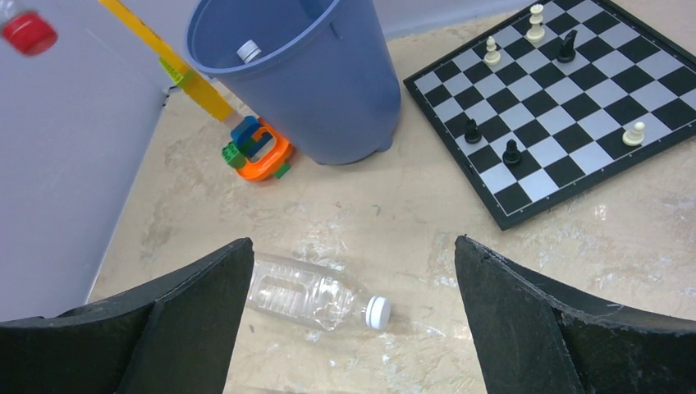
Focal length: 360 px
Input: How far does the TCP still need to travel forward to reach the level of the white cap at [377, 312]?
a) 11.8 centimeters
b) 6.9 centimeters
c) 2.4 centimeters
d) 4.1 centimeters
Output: a
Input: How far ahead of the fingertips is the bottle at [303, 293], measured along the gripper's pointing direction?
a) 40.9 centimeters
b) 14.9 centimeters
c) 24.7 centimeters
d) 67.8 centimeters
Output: b
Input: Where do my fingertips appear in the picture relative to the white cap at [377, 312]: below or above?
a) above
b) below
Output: a
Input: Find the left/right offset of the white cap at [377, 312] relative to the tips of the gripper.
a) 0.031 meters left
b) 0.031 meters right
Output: b
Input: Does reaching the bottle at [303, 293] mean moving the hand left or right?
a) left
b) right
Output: a
